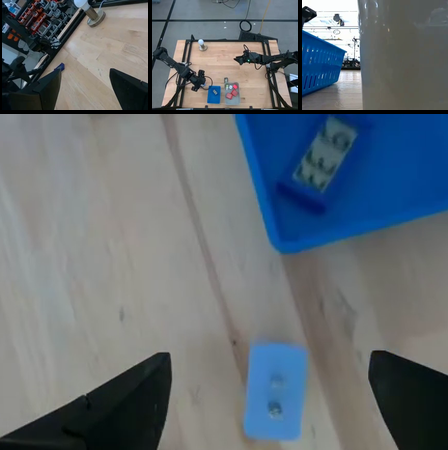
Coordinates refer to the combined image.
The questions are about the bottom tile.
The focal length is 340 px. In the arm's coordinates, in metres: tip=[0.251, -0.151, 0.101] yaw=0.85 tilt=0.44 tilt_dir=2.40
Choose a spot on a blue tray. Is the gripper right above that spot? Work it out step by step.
Blue tray: pixel (391, 198)
Spot straight below the gripper: (258, 353)
Gap right in the image ≈ 0.087 m
Gap up in the image ≈ 0.094 m
Image right, in the arm's axes = (cos(yaw), sin(yaw)) = (cos(0.85), sin(0.85)) = (0.660, 0.751)
Image up, in the arm's axes = (-sin(yaw), cos(yaw)) = (-0.751, 0.660)
Move = gap right * image right + gap up * image up = 0.087 * (0.660, 0.751) + 0.094 * (-0.751, 0.660) = (-0.013, 0.127) m
New position = tip + move = (0.251, -0.151) + (-0.013, 0.127) = (0.238, -0.024) m
Length of the move = sqrt((-0.013)^2 + 0.127^2) = 0.128 m
Lined up (within 0.02 m)? 0.128 >= 0.02, so no
